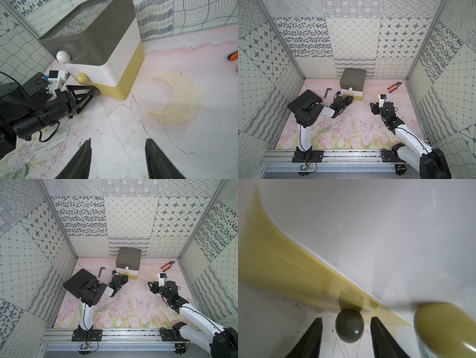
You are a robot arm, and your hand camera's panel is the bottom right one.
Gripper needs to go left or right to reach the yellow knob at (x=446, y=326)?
Right.
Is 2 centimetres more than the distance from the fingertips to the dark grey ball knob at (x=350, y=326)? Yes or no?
Yes.
